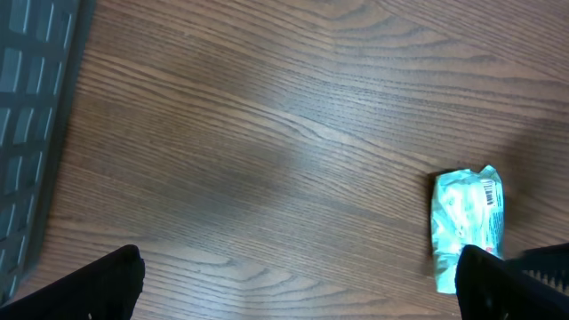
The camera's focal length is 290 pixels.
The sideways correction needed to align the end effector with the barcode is eight inches to the right.
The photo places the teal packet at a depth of eleven inches.
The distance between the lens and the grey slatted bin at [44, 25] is seven inches.
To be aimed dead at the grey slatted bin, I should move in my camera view up.
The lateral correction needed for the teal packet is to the right.
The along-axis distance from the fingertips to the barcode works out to seven inches.
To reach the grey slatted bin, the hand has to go left.
